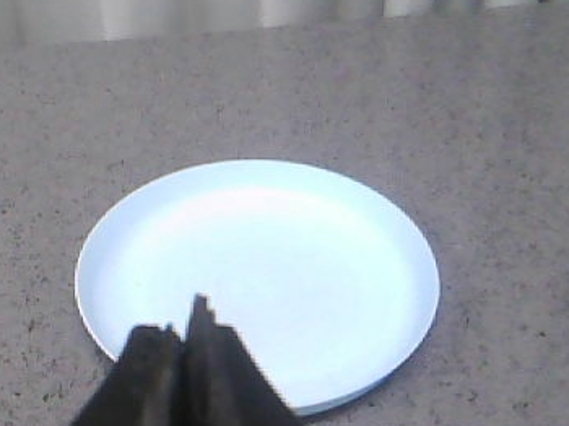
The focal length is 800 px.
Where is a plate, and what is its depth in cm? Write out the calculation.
Position in the image: (306, 260)
Edge pixels: (94, 227), (429, 326)
Apparent span = sqrt((429 - 94)**2 + (326 - 227)**2) = 349 px
Real span ~ 18.4 cm
Depth = focal length * real span / apparent span = 800 * 18.4 / 349 = 42.2 cm
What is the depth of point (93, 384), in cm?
38.0
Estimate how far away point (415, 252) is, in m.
0.42
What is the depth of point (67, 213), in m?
0.49
